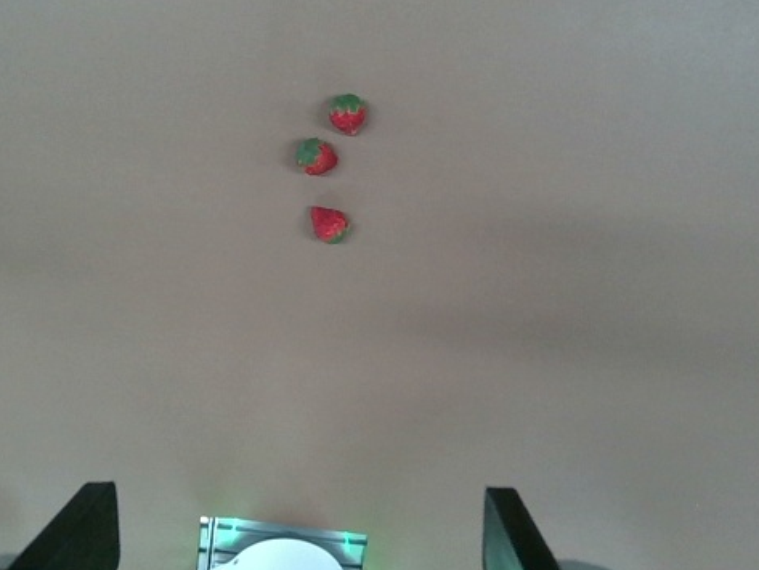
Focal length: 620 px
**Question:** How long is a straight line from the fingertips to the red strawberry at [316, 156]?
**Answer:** Around 421 millimeters, I'd say.

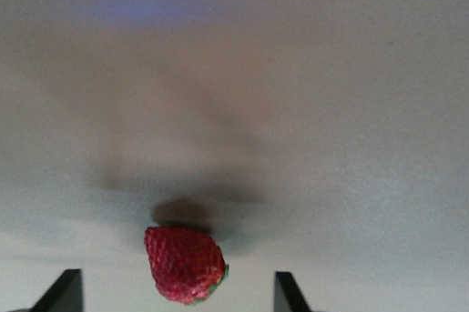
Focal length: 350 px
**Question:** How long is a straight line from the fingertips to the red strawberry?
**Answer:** Around 21 millimeters, I'd say.

